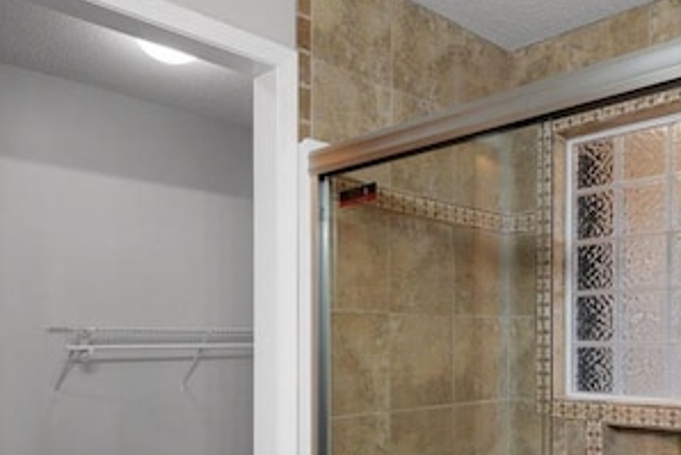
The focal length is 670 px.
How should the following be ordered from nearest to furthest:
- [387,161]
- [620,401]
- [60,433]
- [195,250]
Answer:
[387,161]
[620,401]
[60,433]
[195,250]

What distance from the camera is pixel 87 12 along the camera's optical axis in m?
1.85

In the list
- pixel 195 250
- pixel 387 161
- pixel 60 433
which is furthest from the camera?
pixel 195 250

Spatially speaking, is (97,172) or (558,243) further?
(97,172)

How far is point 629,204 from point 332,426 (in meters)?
1.39

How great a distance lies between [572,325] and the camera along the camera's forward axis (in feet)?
8.17

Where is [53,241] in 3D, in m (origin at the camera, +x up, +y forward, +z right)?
(-0.09, 3.32, -1.28)

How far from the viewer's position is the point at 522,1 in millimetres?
2489

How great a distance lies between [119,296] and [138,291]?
10 centimetres

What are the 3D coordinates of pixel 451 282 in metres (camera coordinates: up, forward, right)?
(-0.15, 1.84, 0.31)

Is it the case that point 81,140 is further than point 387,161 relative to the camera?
Yes

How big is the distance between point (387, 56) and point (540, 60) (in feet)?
2.55

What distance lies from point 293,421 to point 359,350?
0.29 m

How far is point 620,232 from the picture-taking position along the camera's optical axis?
8.06ft

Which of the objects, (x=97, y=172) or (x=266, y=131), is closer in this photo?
(x=266, y=131)

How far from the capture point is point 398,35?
2467 mm

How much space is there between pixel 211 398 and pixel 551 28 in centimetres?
250

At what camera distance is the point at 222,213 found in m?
3.92

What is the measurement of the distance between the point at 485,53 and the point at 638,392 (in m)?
1.48

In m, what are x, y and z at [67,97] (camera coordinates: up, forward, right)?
(0.57, 3.46, -1.23)

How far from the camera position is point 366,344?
201 cm

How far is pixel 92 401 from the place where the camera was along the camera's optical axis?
3.30 m

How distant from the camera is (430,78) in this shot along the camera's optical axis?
2.56 metres
